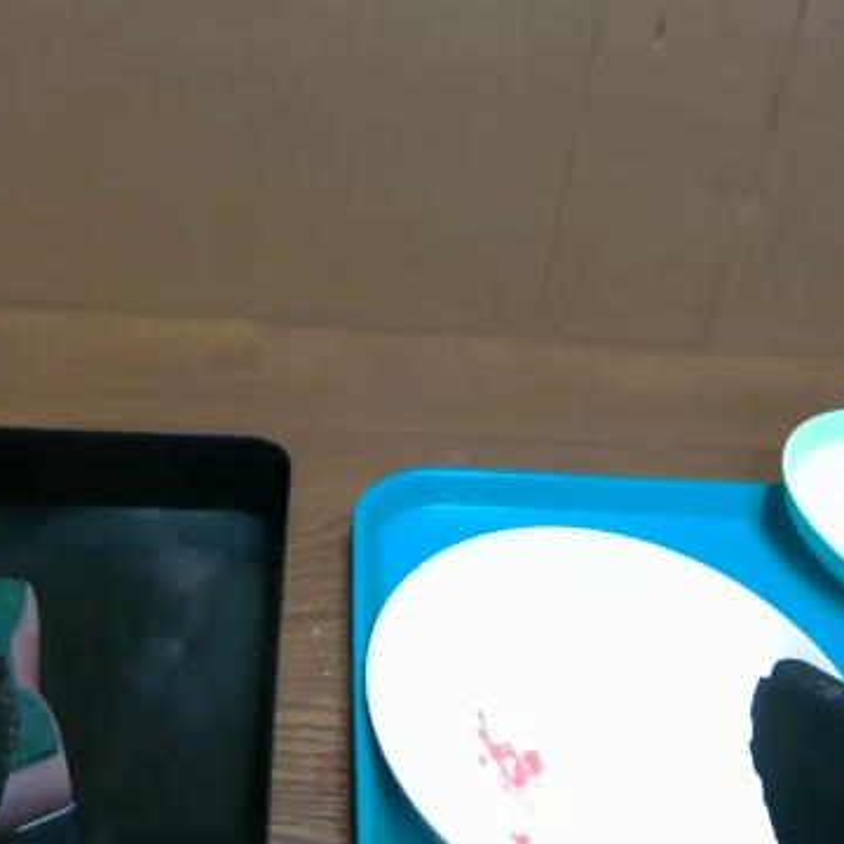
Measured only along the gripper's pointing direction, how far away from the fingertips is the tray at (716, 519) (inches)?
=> 11
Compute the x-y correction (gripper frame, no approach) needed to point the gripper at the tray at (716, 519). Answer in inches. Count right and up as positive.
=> [+7, -6]
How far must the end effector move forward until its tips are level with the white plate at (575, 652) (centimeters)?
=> 17
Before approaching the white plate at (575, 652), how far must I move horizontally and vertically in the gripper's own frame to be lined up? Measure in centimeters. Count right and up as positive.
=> [+8, -16]
